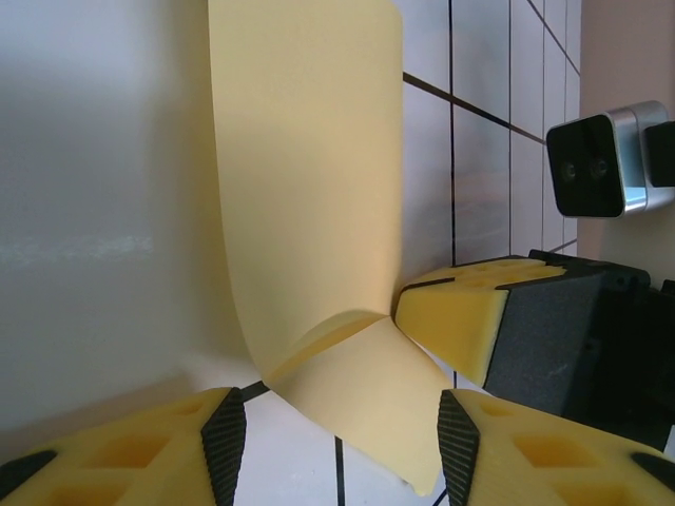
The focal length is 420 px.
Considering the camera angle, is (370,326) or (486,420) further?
(370,326)

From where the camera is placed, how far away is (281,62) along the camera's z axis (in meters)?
0.114

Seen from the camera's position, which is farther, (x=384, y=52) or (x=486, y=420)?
(x=384, y=52)

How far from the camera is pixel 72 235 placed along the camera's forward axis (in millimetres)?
76

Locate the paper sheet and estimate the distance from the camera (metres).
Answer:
(306, 179), 0.123 metres

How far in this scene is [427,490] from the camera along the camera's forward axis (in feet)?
0.638

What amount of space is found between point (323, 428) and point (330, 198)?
74 mm

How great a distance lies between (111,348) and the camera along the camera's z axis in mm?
82

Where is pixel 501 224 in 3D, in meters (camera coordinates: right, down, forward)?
(0.110, -0.021, 0.276)

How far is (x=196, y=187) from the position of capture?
0.314 feet

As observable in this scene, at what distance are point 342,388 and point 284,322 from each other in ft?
0.123

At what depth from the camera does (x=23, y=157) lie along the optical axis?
0.070 m

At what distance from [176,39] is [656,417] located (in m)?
0.191

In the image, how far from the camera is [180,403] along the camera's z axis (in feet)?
0.268

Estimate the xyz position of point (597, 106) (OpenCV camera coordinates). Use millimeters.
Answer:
(351, -199, 553)

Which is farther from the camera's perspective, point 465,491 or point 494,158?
point 494,158

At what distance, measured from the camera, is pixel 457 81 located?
210 millimetres

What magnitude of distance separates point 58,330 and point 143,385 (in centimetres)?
2.1
